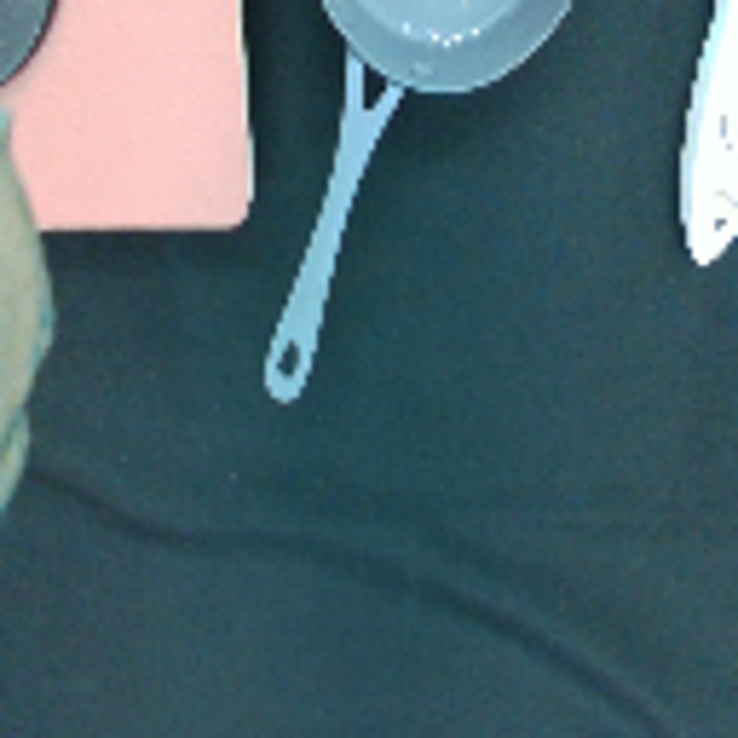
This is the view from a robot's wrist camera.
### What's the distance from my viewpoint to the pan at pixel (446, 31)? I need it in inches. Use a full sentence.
The estimated depth of the pan at pixel (446, 31) from the camera is 11.0in.

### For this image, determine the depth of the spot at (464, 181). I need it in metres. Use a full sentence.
The distance between the lens and the spot at (464, 181) is 0.303m.

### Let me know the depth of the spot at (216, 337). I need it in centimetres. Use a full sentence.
The spot at (216, 337) sits 31.9cm from the camera.

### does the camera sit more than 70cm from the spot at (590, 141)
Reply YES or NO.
NO

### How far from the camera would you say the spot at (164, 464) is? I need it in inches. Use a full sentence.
Seen from the camera, the spot at (164, 464) lies at a depth of 13.3in.

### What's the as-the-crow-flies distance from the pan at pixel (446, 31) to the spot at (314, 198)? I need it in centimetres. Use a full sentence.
The estimated distance from the spot at (314, 198) to the pan at pixel (446, 31) is 7.4cm.

